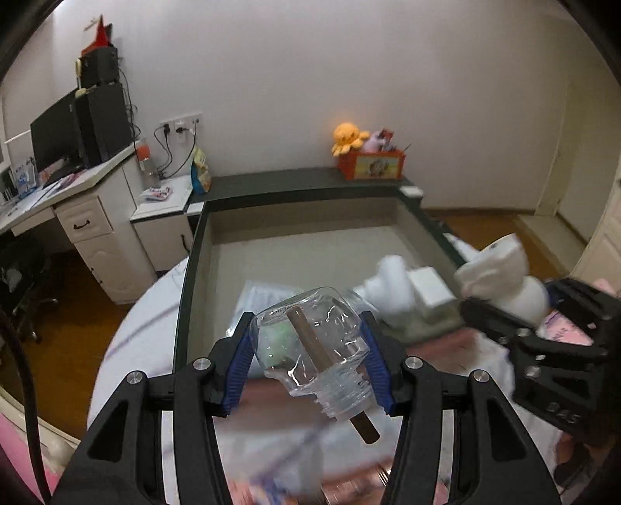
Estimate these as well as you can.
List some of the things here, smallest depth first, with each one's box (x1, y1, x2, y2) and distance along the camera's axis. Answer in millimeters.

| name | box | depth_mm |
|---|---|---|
| white box | [408, 267, 456, 318] | 216 |
| white drawer cabinet | [75, 233, 153, 303] | 814 |
| white drawer cabinet | [134, 214, 193, 272] | 1004 |
| orange octopus plush toy | [332, 123, 370, 157] | 1051 |
| red wooden box | [337, 150, 406, 180] | 1110 |

